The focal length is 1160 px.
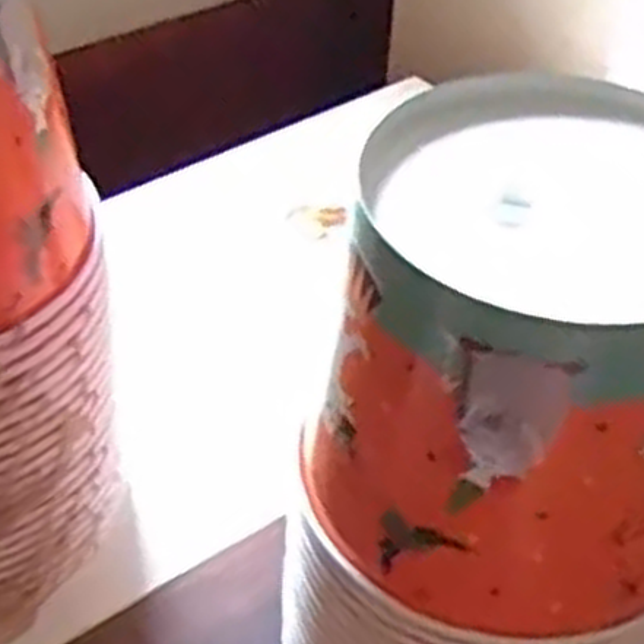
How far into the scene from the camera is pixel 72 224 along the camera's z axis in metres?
0.451

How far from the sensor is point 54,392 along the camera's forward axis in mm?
477

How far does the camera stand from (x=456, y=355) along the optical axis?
1.117 feet

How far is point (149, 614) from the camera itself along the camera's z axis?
0.544 metres

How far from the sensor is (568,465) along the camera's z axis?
356 mm

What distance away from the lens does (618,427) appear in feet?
1.138

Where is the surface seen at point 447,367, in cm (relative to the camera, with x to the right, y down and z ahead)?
(3.7, 1.3, 34.4)

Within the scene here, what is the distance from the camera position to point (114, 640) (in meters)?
0.535

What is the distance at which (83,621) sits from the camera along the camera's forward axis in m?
0.538

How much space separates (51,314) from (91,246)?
0.115 ft

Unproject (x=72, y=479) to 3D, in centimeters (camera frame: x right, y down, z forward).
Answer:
(-11.3, 7.1, 51.5)

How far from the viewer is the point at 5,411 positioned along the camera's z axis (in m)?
0.459

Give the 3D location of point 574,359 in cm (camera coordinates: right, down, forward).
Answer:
(7.0, 1.1, 32.5)
